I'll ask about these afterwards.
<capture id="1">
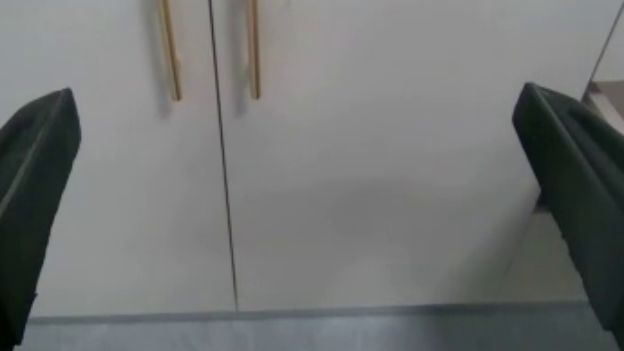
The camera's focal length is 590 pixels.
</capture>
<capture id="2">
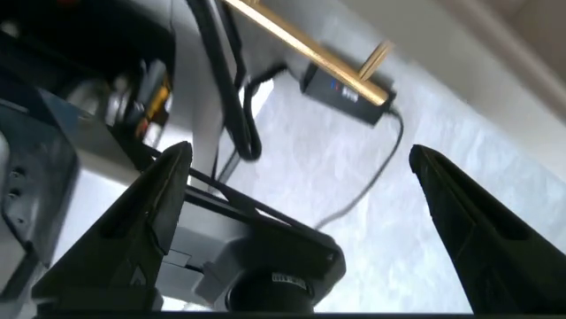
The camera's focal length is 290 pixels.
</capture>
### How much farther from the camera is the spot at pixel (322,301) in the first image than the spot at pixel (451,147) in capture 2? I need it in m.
0.206

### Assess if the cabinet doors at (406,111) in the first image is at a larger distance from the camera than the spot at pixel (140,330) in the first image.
no

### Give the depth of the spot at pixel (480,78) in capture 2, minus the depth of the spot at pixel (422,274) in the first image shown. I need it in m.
-0.803

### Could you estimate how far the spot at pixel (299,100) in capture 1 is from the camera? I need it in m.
0.647

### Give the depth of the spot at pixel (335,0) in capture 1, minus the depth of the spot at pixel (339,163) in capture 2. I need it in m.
-0.233

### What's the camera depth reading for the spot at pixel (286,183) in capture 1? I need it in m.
0.747

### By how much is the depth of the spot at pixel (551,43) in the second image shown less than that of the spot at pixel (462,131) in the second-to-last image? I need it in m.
0.492

